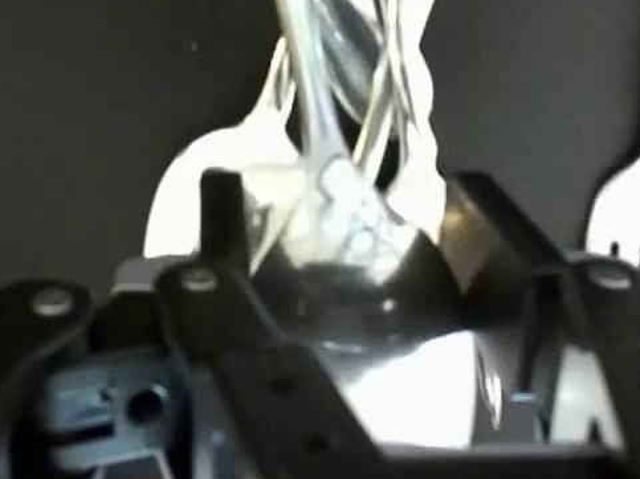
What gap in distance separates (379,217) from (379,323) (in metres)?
0.018

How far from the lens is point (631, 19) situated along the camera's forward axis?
21.0 centimetres

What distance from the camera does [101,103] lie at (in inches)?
8.21

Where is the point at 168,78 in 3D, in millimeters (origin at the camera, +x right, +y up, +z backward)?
(-33, 35, -207)

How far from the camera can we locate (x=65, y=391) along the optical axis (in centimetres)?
11.0

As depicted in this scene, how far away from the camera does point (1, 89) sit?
0.205m

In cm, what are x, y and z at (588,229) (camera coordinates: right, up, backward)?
(5.9, 0.3, -22.7)

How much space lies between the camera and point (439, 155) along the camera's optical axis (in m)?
0.220

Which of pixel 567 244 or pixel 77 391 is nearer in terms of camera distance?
pixel 77 391

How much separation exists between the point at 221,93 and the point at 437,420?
0.267 ft

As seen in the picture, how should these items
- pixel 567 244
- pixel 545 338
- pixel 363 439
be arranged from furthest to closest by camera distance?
pixel 567 244 → pixel 545 338 → pixel 363 439

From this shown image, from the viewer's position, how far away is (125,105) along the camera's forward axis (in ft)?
0.686

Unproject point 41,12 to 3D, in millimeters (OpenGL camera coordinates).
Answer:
(-59, 48, -199)

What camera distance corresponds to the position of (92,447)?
0.387 feet

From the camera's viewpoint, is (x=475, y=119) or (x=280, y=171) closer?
(x=280, y=171)

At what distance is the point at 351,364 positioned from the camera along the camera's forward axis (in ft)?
0.557

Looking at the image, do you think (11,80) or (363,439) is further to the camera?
(11,80)

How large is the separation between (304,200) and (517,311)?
42 mm

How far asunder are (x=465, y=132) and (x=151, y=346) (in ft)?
0.382

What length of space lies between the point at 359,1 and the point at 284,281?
61mm

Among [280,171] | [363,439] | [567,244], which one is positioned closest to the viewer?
[363,439]

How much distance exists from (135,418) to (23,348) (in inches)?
0.73

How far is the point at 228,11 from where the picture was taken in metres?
0.202
